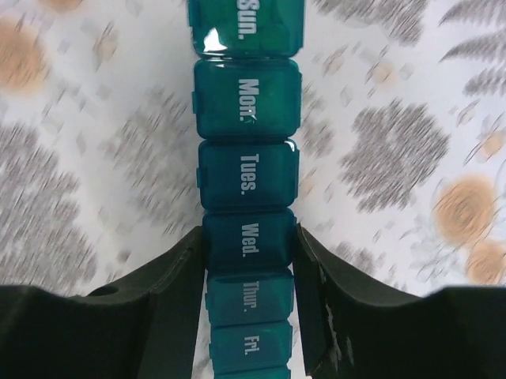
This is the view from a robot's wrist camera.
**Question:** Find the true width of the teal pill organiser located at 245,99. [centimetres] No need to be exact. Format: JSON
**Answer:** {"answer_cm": 3}

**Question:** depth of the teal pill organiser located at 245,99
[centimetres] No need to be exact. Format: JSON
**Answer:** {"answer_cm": 11}

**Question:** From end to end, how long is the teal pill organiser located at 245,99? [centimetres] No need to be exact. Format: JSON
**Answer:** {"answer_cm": 4}

